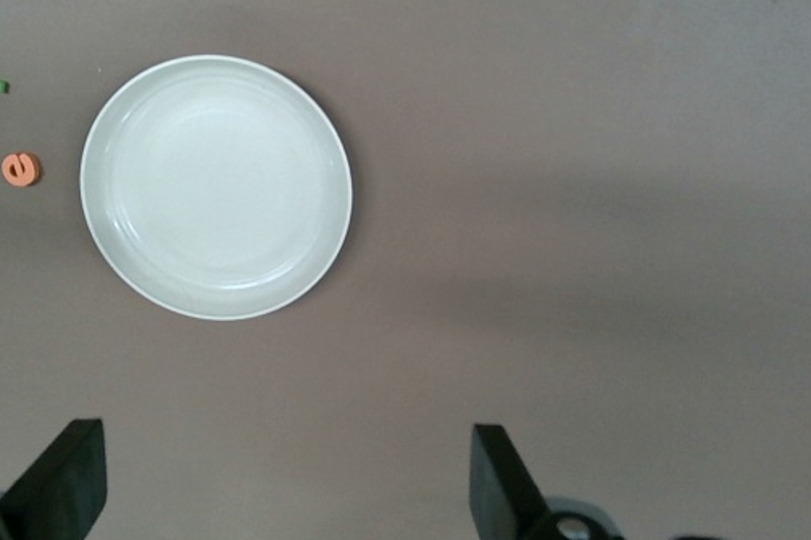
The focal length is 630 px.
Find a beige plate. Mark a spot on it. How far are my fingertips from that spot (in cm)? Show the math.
Where the fingertips would meet: pixel (293, 437), depth ~ 16.4 cm
Beige plate: pixel (216, 189), depth ~ 47.5 cm
Ahead = object depth - fingertip depth = 47.5 - 16.4 = 31.1 cm
Right of the fingertips ~ -7.9 cm
Down from the fingertips ~ -7.6 cm
Distance = sqrt(ahead**2 + right**2 + down**2) = sqrt(31.1**2 + (-7.9)**2 + (-7.6)**2) = 33.0 cm
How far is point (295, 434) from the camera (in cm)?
53.7
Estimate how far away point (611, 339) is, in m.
0.50
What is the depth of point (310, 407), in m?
0.53
